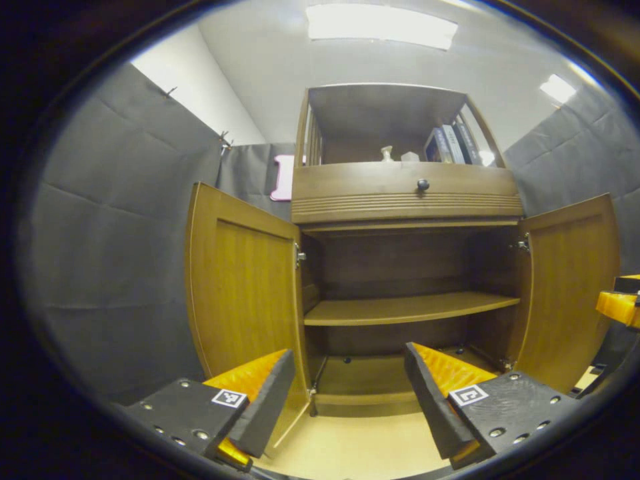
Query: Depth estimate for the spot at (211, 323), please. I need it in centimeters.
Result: 18.7 centimeters
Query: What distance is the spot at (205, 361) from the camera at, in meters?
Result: 0.159 meters
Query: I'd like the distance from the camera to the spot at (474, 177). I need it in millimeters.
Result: 360 millimeters
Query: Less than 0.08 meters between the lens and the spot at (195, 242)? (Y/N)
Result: N
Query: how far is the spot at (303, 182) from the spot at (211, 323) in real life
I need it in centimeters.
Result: 35.5 centimeters
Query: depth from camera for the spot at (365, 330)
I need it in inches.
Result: 26.6 inches
